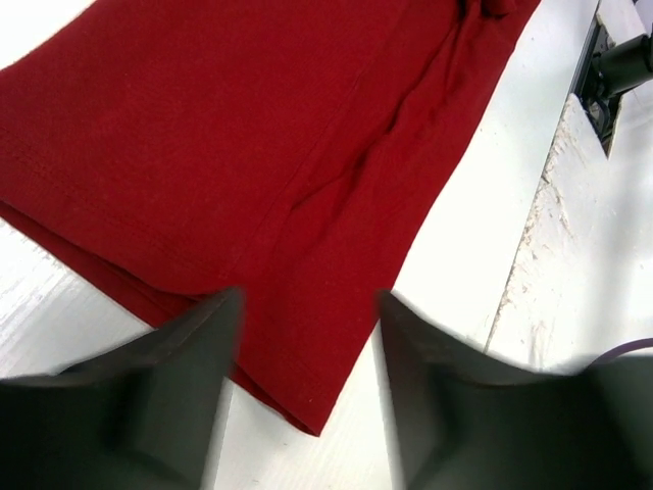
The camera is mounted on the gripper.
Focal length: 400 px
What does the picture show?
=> A red piece of clothing or cloth lies on a white table, with two dark gripper fingers in the foreground.
what's the real distance the spot at pixel (163, 49) to the red t-shirt seen at (254, 153)
=> Around 7.3 centimetres.
Check whether the distance from the camera to the spot at pixel (629, 86) is below 34 centimetres. Answer yes or no.
=> No.
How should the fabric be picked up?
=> Pinch an edge or corner gently and lift slowly so it doesn't snag or bunch up.
Relative to the camera, is the spot at pixel (619, 224) nearer than the spot at pixel (185, 474)? Answer yes or no.
=> No.
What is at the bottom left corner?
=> A dark gripper finger
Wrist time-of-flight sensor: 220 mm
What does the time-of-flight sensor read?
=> The time-of-flight sensor reads 220 mm.
How much distance separates the camera from the red t-shirt seen at (254, 153)?
=> Around 23.8 centimetres.
